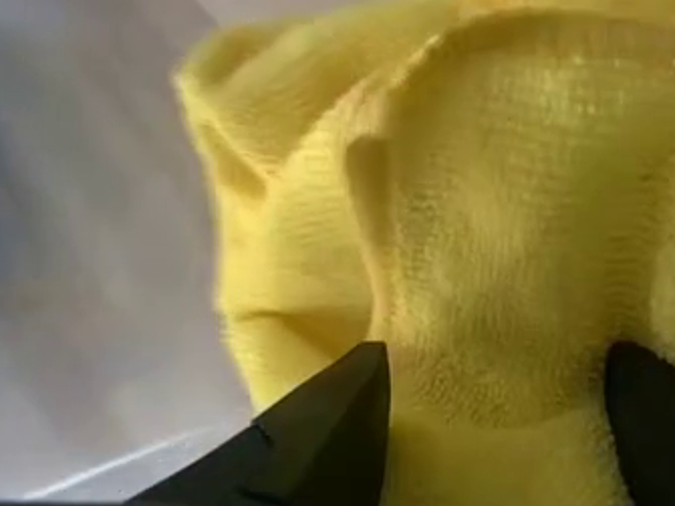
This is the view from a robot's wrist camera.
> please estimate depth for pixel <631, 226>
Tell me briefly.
I'd estimate 9.0 cm.
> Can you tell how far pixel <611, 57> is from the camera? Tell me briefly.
The camera is 8.5 cm from pixel <611, 57>.
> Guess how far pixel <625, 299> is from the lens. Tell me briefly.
About 9.3 cm from the camera.
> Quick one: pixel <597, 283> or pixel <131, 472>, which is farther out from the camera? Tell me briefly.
The more distant is pixel <131, 472>.
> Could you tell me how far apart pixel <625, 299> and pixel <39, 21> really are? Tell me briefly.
Around 27.7 cm, point to point.
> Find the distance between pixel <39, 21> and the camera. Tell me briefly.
Estimated at 29.2 cm.
